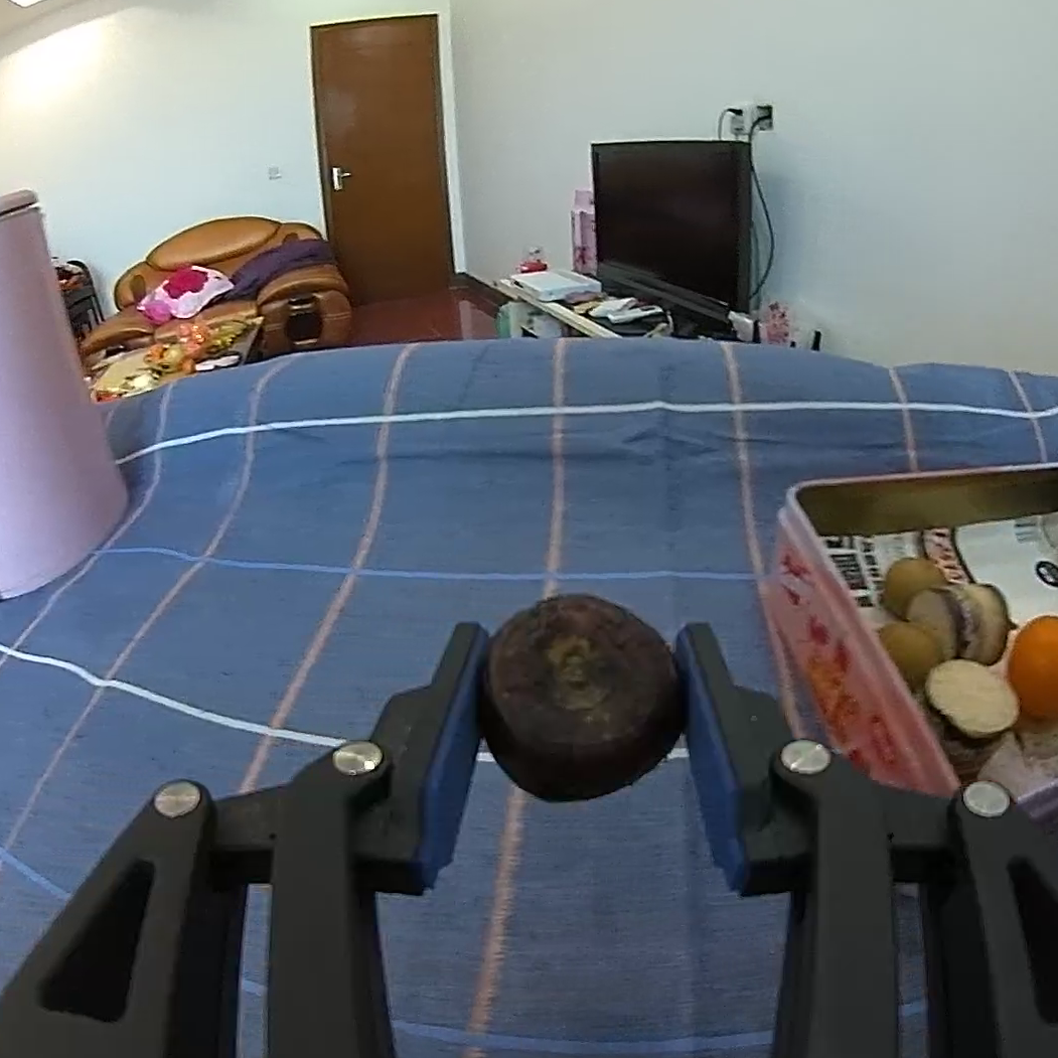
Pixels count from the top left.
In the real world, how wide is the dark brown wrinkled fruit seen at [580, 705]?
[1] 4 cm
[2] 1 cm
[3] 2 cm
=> [1] 4 cm
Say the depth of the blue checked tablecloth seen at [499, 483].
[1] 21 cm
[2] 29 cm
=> [2] 29 cm
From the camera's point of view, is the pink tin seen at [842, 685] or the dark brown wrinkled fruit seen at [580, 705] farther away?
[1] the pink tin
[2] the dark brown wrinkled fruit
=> [1] the pink tin
